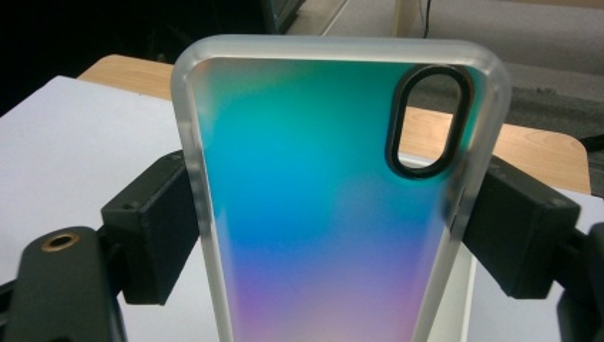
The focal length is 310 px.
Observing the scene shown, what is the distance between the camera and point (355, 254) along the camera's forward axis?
0.09 metres

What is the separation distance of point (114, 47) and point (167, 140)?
1.23m

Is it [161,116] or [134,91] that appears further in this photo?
[134,91]

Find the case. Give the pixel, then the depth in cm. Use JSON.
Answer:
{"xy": [335, 200], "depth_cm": 8.0}

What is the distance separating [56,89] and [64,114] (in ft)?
0.27

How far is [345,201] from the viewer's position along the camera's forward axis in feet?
0.26

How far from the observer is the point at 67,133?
454mm

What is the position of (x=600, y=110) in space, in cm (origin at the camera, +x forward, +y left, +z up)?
(120.7, -117.1, 23.6)

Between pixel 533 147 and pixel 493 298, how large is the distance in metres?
0.21

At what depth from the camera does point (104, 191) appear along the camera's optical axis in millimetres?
380

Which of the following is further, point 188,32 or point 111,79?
point 188,32

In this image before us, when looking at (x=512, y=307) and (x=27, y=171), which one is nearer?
(x=512, y=307)

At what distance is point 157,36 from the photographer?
146.1 centimetres

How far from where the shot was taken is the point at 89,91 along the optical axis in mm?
512

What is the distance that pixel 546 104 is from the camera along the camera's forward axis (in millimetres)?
1259

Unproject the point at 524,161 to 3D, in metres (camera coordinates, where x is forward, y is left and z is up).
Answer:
(0.359, -0.261, 0.010)

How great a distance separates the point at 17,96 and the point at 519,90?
1914 millimetres

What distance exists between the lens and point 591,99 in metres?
1.24
